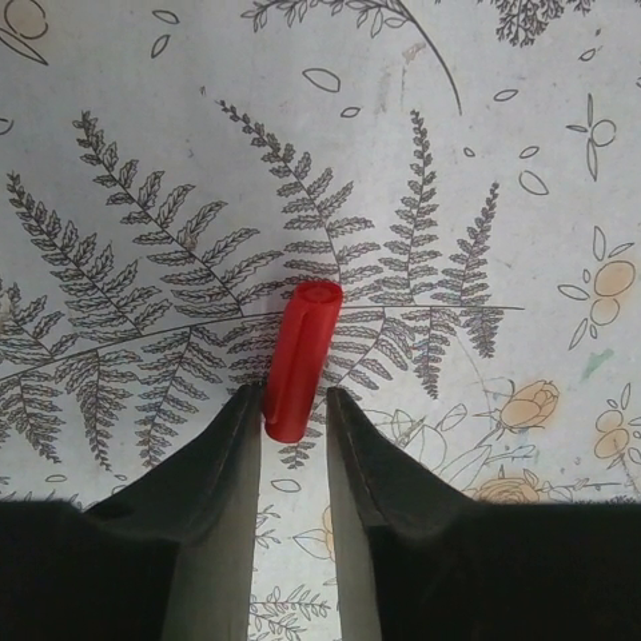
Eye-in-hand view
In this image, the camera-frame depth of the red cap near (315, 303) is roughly 5 in.
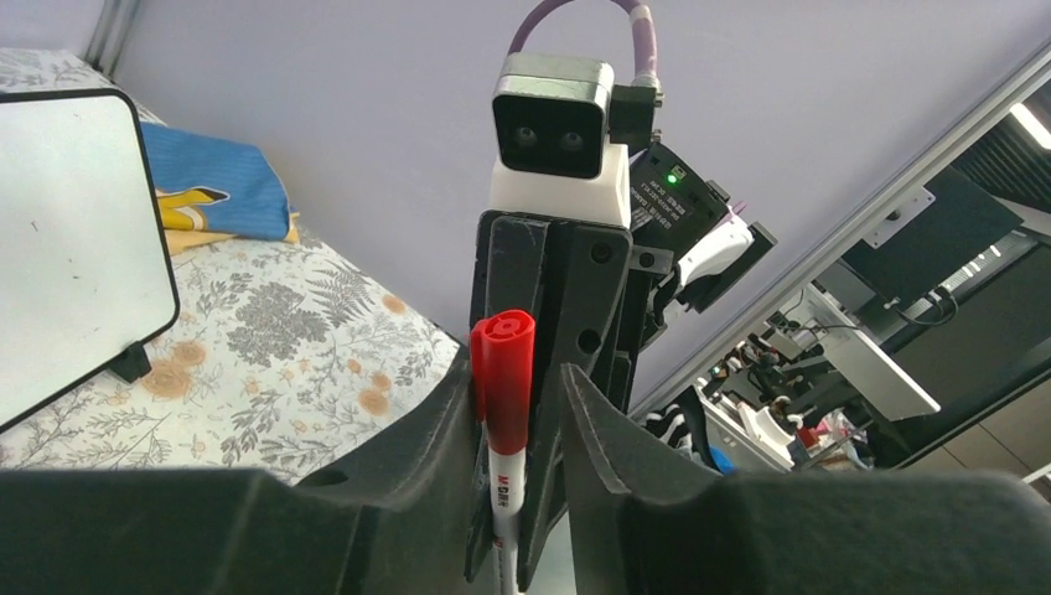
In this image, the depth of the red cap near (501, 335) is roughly 5 in.
